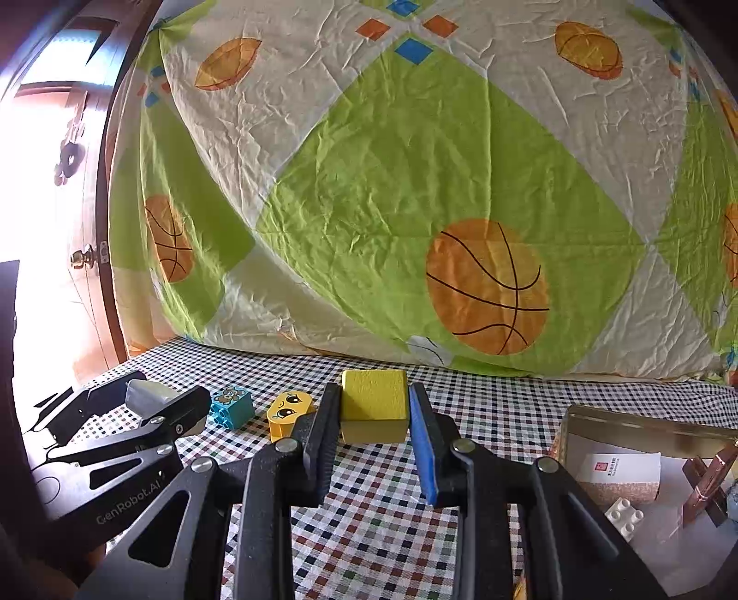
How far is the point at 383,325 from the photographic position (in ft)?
1.210

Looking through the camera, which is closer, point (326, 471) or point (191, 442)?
point (326, 471)

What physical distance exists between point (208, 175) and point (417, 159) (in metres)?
0.338

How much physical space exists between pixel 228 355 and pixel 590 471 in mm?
519

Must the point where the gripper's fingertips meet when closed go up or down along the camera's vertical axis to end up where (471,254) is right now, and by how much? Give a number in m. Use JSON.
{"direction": "up", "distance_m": 0.108}

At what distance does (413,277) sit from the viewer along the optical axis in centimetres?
32.5

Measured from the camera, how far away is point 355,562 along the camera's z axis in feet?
0.447

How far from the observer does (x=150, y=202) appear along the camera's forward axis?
14.72 inches

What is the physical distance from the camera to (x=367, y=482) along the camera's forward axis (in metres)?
0.212

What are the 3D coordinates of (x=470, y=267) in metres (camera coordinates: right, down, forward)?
(0.112, -0.057, 0.305)

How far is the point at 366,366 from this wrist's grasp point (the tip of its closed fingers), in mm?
279

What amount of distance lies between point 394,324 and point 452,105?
0.927ft

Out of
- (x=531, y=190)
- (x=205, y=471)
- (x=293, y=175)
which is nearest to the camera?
(x=205, y=471)

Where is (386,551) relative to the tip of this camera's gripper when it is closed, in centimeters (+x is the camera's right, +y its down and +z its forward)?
(0.9, 12.3, 1.6)

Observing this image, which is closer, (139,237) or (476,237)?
(476,237)

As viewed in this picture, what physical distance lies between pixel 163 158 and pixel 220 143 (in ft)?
0.517

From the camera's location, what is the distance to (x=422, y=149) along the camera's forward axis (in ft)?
0.905

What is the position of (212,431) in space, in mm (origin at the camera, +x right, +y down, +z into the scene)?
(-174, 124, 257)

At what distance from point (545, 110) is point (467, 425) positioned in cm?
38.4

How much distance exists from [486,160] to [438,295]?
16.9 centimetres

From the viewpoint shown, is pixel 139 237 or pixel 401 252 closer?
pixel 401 252

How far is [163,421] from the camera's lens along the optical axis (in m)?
0.100

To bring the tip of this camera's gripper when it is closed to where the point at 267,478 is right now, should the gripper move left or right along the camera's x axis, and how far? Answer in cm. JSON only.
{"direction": "left", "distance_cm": 2.8}

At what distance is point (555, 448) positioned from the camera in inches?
7.53

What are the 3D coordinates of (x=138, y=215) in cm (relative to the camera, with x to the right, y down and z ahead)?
(-48.2, -21.0, 40.7)

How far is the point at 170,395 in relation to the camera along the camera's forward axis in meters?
0.128

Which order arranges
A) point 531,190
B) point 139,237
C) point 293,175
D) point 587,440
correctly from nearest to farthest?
point 587,440 → point 531,190 → point 293,175 → point 139,237
